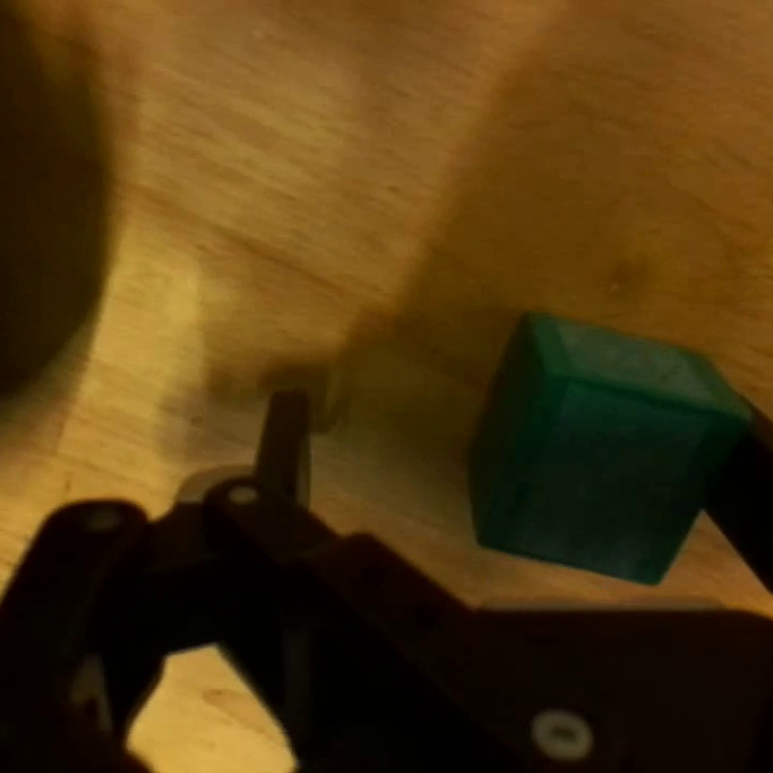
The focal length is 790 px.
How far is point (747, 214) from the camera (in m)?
0.14
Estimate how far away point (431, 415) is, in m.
0.16
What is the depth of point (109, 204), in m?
0.15
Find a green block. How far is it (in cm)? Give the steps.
Pixel: (616, 421)
Opposite edges: (481, 422), (714, 479)
Apparent size = √((714 − 481)² + (479 − 422)²) = 240 px
Actual size ≈ 4.2 cm
Depth = focal length × actual size ÷ apparent size = 790 × 4.2 ÷ 240 = 13.8 cm
